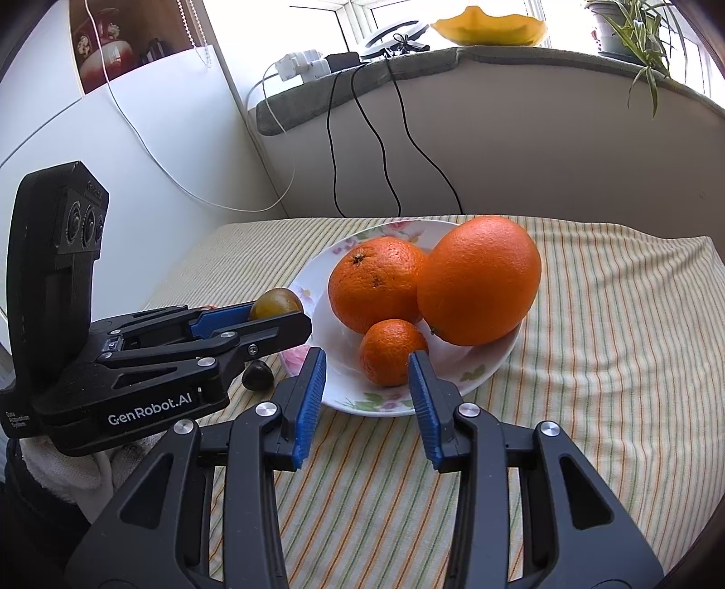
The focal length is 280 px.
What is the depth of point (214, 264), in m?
0.388
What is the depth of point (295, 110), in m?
0.440
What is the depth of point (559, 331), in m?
0.161
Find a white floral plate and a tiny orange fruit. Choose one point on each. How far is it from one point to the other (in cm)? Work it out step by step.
White floral plate: at (466, 367), depth ≈ 14.5 cm
Tiny orange fruit: at (386, 346), depth ≈ 14.6 cm
Gap in the image plane ≈ 4.8 cm
Depth gap = 14.6 − 14.5 = 0.1 cm
Total distance = √(gap in the image plane² + depth gap²) = √(4.8² + 0.1²) = 4.8 cm
